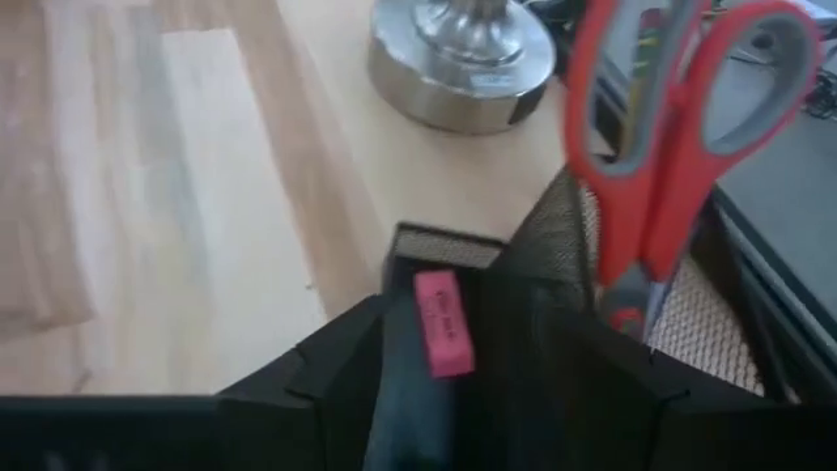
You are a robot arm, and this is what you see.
Rotate the picture 90 degrees clockwise: which edge, top or bottom, is the red-handled scissors now closer to?
bottom
Which side of the red-handled scissors would you tap to send it away from the middle of the picture, right or left?
left
